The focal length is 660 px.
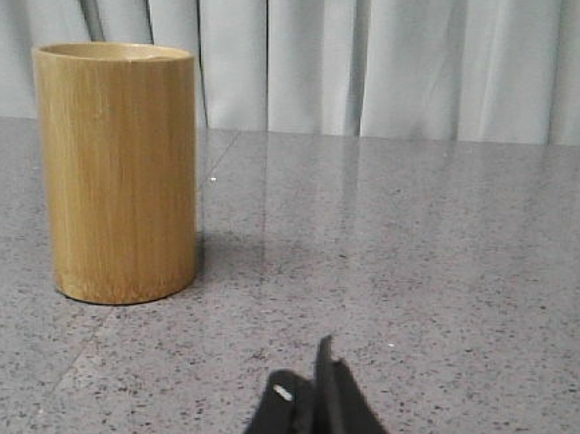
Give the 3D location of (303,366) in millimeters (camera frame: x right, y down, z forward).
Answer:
(6, 70, 307)

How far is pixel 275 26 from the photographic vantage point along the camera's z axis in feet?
2.41

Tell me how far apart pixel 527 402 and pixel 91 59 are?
0.823ft

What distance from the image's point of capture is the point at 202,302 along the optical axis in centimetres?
36.5

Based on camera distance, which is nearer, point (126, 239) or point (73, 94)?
point (73, 94)

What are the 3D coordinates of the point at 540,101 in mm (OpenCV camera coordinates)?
(274, -127, 727)

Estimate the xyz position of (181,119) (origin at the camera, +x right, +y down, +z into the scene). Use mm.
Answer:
(-57, -51, 347)

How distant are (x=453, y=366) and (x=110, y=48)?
0.837ft

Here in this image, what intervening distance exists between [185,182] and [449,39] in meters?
0.47

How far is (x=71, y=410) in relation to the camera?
27.2 cm

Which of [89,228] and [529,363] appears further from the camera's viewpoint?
[89,228]

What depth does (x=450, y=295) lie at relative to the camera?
0.38m

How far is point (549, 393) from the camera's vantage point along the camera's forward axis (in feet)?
0.96

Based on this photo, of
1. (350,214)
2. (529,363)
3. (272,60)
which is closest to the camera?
(529,363)

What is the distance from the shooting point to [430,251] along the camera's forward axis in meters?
0.45

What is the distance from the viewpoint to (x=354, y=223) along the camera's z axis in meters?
0.49

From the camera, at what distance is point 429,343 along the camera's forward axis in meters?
0.33

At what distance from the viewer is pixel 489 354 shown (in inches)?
12.65

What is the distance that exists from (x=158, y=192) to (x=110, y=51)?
3.73 inches

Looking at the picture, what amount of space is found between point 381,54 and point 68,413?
1.855 feet

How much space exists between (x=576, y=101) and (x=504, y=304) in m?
0.45

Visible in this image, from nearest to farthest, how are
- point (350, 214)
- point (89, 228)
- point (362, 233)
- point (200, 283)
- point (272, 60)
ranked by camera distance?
point (89, 228) → point (200, 283) → point (362, 233) → point (350, 214) → point (272, 60)

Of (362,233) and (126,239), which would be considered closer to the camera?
(126,239)
